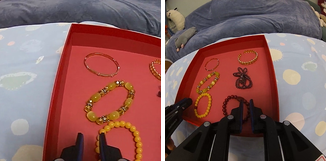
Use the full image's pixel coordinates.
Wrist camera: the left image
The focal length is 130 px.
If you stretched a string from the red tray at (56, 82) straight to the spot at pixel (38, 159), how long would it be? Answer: Roughly 3.4 inches.
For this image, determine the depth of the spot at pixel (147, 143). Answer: Roughly 5.3 inches.
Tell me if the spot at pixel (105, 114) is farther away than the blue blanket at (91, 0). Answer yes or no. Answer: No.
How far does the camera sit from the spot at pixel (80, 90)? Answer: Roughly 7.3 inches.
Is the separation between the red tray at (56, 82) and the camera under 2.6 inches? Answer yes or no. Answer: No.
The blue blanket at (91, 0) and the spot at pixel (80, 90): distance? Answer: Roughly 28.2 inches.
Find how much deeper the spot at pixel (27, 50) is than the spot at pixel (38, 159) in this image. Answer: Roughly 5.2 inches.
